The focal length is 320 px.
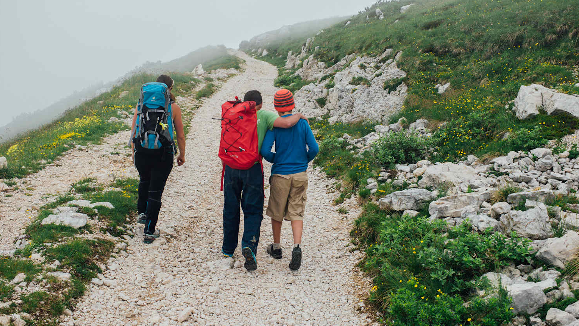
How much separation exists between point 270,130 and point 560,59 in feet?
37.1

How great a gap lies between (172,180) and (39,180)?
3497 millimetres

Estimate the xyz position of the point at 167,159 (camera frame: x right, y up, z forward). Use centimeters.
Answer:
(-245, 6, 658)

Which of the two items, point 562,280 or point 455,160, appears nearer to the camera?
point 562,280

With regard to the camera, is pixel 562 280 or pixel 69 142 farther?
pixel 69 142

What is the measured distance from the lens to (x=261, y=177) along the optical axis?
19.2 ft

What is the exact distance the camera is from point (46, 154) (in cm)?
1084

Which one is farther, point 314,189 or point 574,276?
point 314,189

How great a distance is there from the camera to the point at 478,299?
4.05 metres

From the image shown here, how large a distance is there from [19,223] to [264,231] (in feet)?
16.6

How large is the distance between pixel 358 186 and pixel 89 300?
652cm

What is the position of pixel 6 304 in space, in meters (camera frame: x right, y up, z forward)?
(-3.76, -1.88, 4.41)

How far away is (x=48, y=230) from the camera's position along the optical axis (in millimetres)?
6264

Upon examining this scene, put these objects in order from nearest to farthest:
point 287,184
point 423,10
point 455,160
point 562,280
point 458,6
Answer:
point 562,280 → point 287,184 → point 455,160 → point 458,6 → point 423,10

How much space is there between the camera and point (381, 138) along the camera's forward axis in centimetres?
1002

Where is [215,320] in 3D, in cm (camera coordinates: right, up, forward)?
(-112, -238, 492)

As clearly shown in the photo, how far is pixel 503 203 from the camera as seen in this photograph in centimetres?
552

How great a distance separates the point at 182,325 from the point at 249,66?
36.4 meters

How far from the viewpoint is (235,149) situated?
5.49m

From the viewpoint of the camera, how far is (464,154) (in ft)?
28.4

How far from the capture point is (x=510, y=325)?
371cm

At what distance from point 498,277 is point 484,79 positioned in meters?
9.76

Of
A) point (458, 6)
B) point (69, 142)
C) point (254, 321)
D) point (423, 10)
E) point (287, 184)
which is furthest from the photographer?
point (423, 10)
